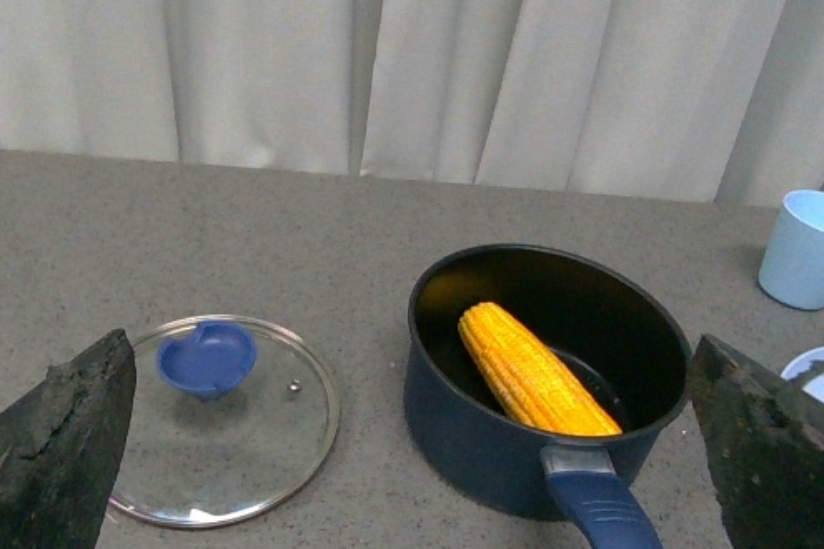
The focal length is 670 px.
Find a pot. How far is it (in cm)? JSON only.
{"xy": [596, 318], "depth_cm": 46.3}
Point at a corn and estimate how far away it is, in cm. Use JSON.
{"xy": [533, 385], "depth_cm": 39.6}
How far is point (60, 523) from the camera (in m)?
0.08
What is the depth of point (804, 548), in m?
0.08
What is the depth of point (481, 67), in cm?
65.9
